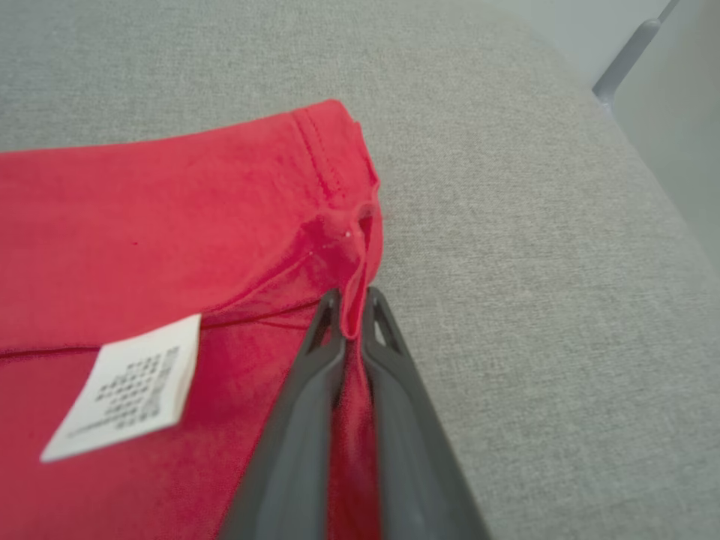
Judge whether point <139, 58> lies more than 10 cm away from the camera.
Yes
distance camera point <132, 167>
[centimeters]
Maybe 14.3 cm.
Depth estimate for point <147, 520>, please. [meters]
Roughly 0.095 m from the viewpoint.
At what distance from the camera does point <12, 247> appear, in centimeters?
Close to 11.9 cm.
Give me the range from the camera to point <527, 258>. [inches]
It's roughly 6.6 in from the lens.
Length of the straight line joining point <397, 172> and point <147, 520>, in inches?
They're about 6.2 in apart.
